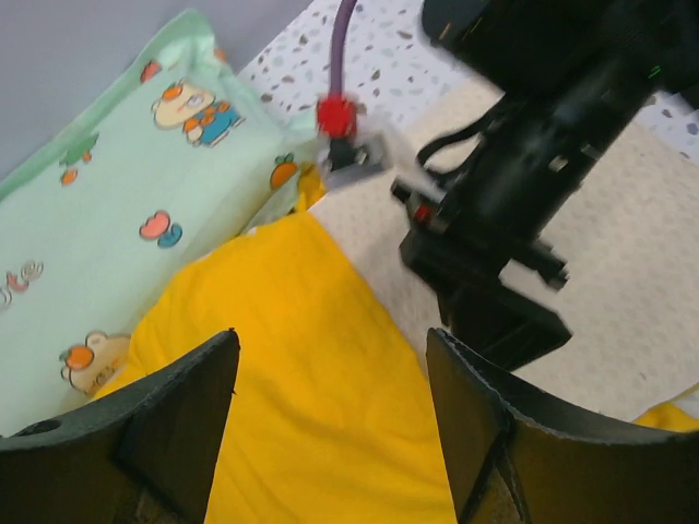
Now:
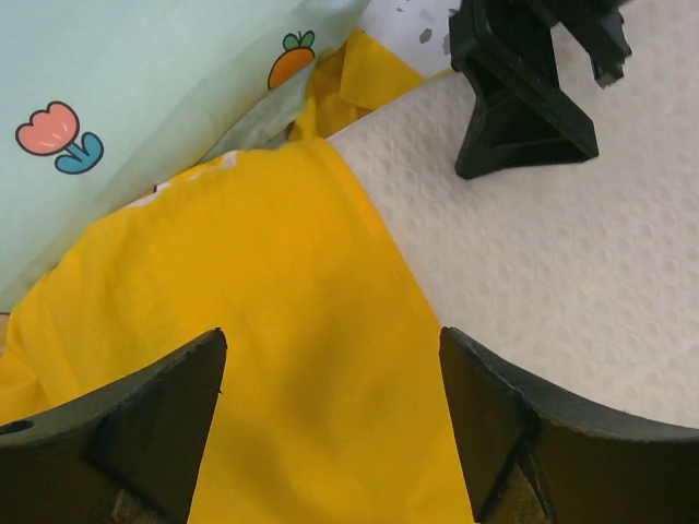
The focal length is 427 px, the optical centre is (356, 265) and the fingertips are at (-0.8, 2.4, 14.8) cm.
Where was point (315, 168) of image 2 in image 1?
[300, 226]
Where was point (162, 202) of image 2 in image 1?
[213, 256]
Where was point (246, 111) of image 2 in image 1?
[262, 204]
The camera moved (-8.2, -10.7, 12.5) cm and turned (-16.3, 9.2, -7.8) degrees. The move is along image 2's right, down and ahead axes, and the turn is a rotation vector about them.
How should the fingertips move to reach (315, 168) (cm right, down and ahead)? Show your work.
Match in image 1: (300, 226)
Lens distortion: small
Without the rotation = (300, 226) rotated by (16.3, -9.2, 7.8) degrees = (236, 80)
Shift in y = 80 - 168 = -88 px
Pixels from centre = 80 - 265 = -185 px
Depth = (focal length * move down - pixels from centre * move ahead) / shift = (427 * (-10.7) - (-185) * 12.5) / (-88) = (-4568.9 - (-2312.5)) / (-88) = -2256.4 / (-88) = 25.6 cm
Right of the camera = (x - centre x) * depth / focal length = (315 - 356) * 25.6 / 427 = -2.5 cm
Down from the camera = (y - centre y) * depth / focal length = (168 - 265) * 25.6 / 427 = -5.8 cm
From the fingertips = (right, down, depth) - fingertips = (-2.5, -5.8, 25.6) - (-0.8, 2.4, 14.8) = (-1.7, -8.2, 10.8) cm
Would the fingertips close on that exact spot? no
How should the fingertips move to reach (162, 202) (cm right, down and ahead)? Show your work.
Match in image 1: (213, 256)
Lens distortion: small
Without the rotation = (213, 256) rotated by (16.3, -9.2, 7.8) degrees = (132, 97)
Shift in y = 97 - 202 = -105 px
Pixels from centre = 97 - 265 = -168 px
Depth = (focal length * move down - pixels from centre * move ahead) / shift = (427 * (-10.7) - (-168) * 12.5) / (-105) = (-4568.9 - (-2100)) / (-105) = -2468.9 / (-105) = 23.5 cm
Right of the camera = (x - centre x) * depth / focal length = (162 - 356) * 23.5 / 427 = -10.7 cm
Down from the camera = (y - centre y) * depth / focal length = (202 - 265) * 23.5 / 427 = -3.5 cm
From the fingertips = (right, down, depth) - fingertips = (-10.7, -3.5, 23.5) - (-0.8, 2.4, 14.8) = (-9.9, -5.9, 8.7) cm
Would the fingertips close on that exact spot? no
